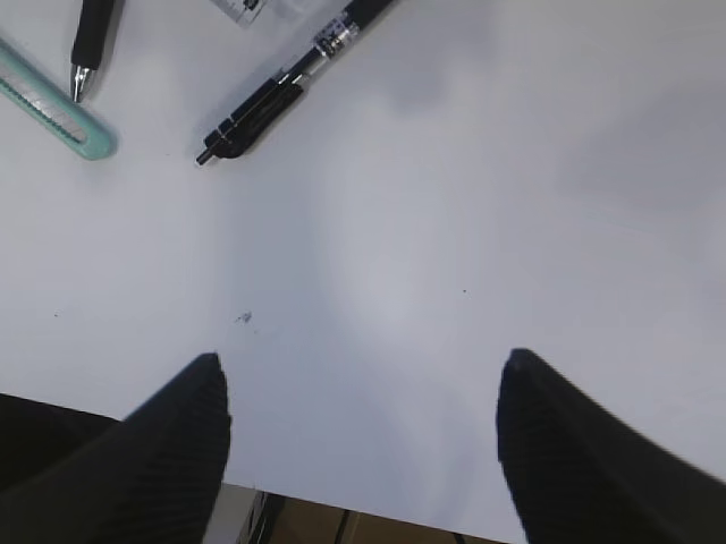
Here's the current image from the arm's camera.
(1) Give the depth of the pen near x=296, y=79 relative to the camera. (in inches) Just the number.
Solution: 9.7
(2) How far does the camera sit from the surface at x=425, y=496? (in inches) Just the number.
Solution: 12.3
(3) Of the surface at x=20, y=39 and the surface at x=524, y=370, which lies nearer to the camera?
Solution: surface at x=524, y=370
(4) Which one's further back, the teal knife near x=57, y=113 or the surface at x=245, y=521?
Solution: surface at x=245, y=521
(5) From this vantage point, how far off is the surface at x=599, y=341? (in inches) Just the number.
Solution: 11.5
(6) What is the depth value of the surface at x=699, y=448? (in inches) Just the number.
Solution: 12.2
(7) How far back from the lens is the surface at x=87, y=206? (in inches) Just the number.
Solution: 10.5
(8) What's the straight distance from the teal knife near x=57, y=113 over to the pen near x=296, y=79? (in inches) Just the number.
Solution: 4.2
